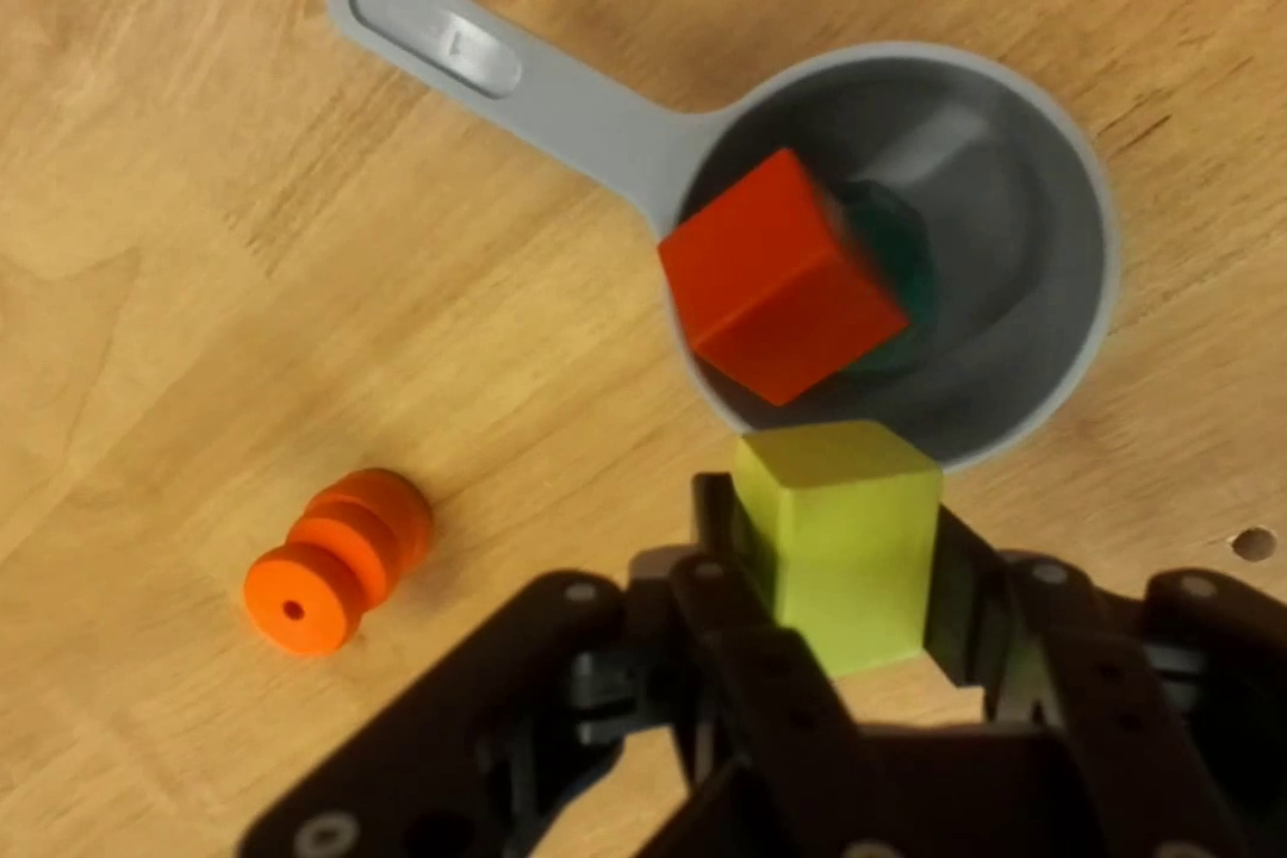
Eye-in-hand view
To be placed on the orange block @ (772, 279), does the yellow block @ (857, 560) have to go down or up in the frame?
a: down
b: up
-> b
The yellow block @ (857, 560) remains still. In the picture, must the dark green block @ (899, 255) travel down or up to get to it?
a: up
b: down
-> b
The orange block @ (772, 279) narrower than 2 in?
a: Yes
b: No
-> a
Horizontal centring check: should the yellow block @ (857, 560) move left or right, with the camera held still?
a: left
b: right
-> a
